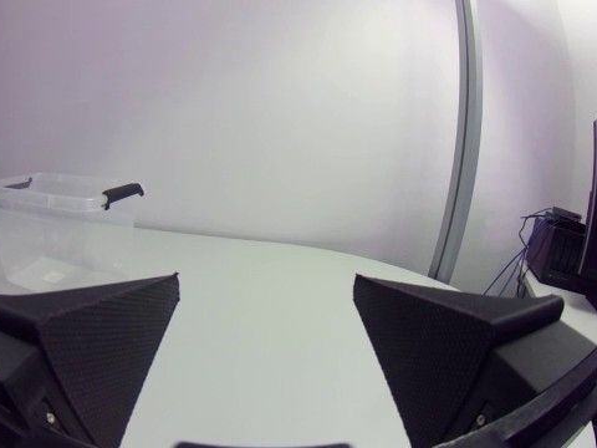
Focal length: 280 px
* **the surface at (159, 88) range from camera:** 65 centimeters
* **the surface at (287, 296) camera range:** 51 centimeters
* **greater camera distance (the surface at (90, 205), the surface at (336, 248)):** the surface at (336, 248)
